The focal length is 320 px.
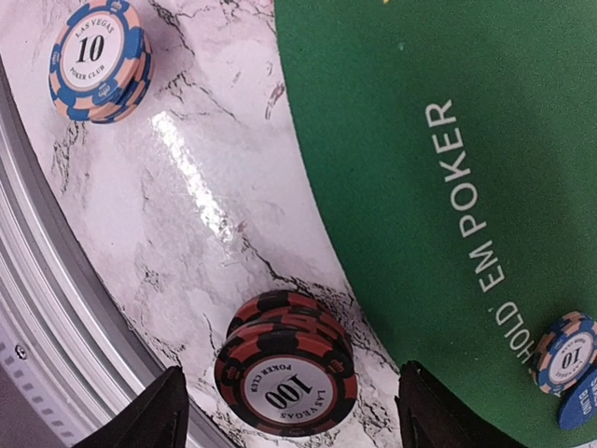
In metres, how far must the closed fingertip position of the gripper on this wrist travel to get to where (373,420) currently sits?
0.059

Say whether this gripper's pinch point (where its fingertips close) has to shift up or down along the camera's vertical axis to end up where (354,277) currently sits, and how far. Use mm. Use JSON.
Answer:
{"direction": "up", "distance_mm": 33}

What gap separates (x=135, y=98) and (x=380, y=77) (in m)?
0.083

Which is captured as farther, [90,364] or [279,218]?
[90,364]

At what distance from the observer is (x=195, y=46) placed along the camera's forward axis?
97mm

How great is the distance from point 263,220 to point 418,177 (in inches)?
2.10

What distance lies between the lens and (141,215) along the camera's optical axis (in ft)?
0.365

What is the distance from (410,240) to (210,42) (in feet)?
0.315

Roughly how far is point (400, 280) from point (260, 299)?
0.048 metres

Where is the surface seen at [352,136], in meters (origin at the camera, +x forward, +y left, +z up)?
(0.098, -0.019, 0.027)

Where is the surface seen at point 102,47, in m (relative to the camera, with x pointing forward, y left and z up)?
(0.080, 0.060, 0.055)

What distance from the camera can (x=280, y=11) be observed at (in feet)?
0.300

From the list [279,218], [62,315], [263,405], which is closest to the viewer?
[263,405]

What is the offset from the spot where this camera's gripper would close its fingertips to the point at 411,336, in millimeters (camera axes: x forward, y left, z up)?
(16, -44, 9)

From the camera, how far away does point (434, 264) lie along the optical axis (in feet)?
0.340

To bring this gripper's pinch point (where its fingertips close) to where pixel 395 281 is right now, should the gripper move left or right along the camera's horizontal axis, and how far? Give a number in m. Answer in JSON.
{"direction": "right", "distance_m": 0.035}

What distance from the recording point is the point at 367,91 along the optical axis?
0.095 meters

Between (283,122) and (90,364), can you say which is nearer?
(283,122)

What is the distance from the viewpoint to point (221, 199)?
0.107m

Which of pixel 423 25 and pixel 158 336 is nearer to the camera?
pixel 423 25

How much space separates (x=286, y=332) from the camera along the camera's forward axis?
0.081 metres

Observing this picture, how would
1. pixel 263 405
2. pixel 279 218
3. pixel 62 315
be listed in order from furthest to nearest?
pixel 62 315 → pixel 279 218 → pixel 263 405

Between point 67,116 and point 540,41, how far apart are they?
176 mm

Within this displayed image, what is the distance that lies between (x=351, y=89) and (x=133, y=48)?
69mm

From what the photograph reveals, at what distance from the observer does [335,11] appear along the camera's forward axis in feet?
0.295

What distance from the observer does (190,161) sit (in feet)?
0.346

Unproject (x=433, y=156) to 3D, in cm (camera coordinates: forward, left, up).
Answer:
(9.7, -4.6, 2.1)
